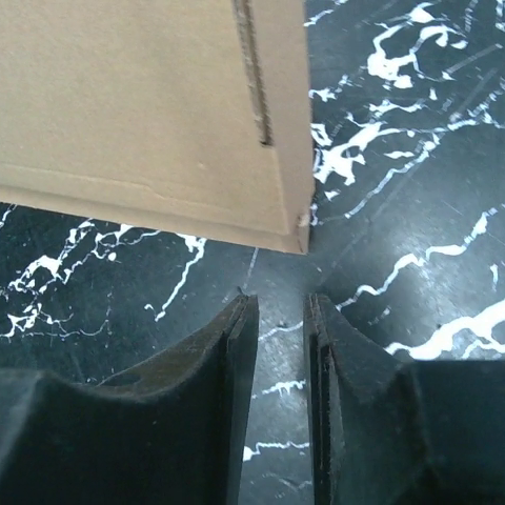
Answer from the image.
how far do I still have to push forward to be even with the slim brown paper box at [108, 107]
57 millimeters

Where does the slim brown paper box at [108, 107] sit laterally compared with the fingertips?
left by 61 millimeters

